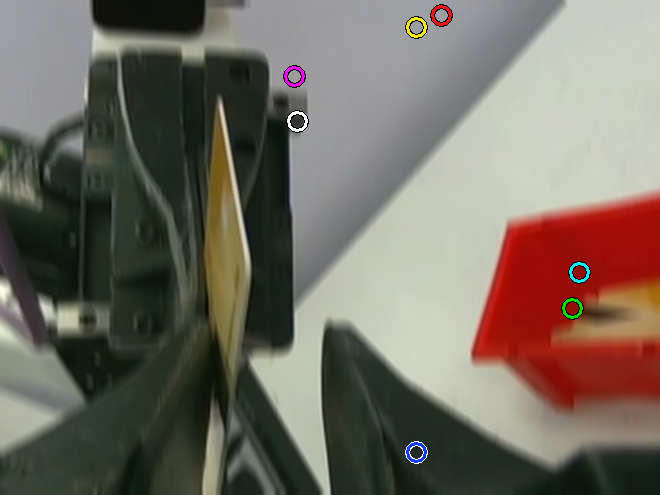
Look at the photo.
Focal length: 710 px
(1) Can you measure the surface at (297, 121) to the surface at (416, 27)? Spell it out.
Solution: Sixty-three centimetres.
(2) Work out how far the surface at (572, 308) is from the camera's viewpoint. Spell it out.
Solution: Fifty-five centimetres.
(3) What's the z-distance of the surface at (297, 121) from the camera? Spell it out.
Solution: Twenty-six centimetres.
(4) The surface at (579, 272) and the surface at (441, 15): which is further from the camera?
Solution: The surface at (441, 15).
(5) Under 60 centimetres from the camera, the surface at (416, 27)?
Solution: No.
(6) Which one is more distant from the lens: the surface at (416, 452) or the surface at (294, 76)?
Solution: The surface at (294, 76).
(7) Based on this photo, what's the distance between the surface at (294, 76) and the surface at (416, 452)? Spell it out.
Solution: Seventy-six centimetres.
